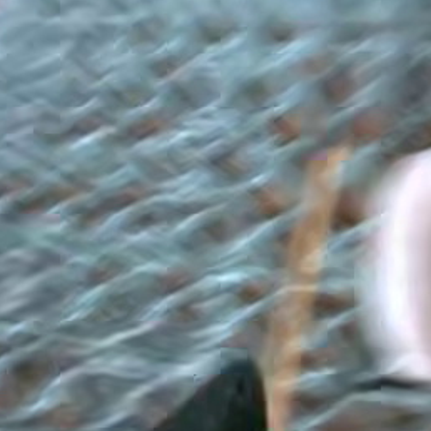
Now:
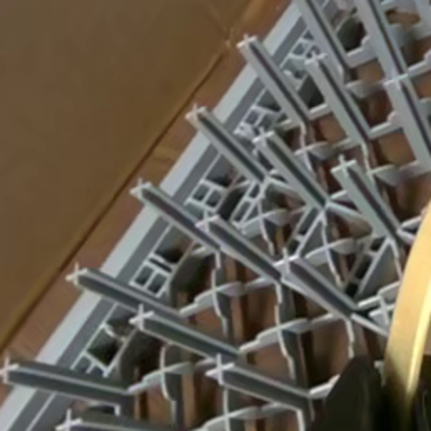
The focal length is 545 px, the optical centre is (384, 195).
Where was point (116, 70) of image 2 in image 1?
out of view
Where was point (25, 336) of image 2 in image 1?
out of view
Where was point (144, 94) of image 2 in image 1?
out of view
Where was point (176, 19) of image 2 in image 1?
out of view
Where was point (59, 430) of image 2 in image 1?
out of view
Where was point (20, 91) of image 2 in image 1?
out of view
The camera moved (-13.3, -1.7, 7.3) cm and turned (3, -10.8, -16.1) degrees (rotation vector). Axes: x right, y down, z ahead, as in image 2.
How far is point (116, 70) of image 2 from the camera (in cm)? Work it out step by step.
Match in image 1: out of view, so can't triangulate
Depth by eye ≈ 40.3 cm
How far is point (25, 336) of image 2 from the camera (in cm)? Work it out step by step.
Match in image 1: out of view, so can't triangulate
Depth by eye ≈ 39.0 cm
